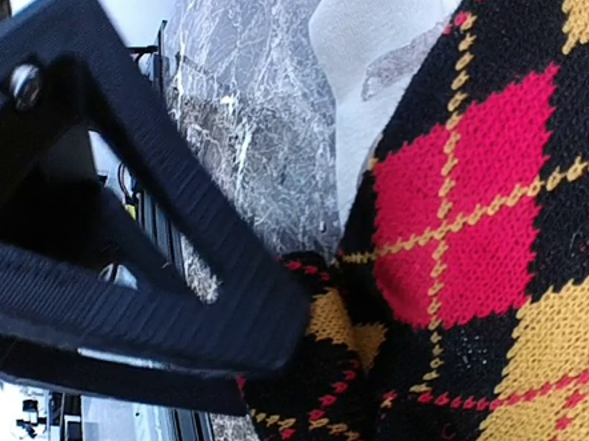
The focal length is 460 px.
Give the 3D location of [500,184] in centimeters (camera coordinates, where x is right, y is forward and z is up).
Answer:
(3.1, 6.4, 0.6)

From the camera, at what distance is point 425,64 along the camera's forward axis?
71 millimetres

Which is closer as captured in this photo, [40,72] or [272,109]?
[40,72]

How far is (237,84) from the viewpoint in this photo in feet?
0.751

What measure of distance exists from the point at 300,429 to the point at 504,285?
0.046m

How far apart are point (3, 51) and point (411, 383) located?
0.097 metres

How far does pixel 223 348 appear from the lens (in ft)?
0.222

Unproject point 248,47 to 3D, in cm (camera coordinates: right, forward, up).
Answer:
(-2.5, 22.8, 9.1)

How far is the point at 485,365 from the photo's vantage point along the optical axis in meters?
0.068

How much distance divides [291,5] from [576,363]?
0.186m

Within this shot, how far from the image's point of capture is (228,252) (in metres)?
0.074

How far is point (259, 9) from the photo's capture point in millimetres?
228

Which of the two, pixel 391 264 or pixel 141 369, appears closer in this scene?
pixel 391 264

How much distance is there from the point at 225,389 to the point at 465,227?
74mm

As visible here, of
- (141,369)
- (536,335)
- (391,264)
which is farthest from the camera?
(141,369)

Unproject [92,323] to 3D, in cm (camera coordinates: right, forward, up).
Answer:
(-2.9, 6.1, -1.4)

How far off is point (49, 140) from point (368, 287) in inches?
2.75

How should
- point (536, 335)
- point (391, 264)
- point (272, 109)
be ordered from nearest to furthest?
1. point (536, 335)
2. point (391, 264)
3. point (272, 109)

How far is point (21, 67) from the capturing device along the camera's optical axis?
6.7cm

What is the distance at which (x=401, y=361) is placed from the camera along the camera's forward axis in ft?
0.277

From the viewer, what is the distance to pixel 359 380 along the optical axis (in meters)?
0.085

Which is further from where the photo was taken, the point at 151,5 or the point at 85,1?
the point at 151,5

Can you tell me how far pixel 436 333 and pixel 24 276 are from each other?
6.8 centimetres
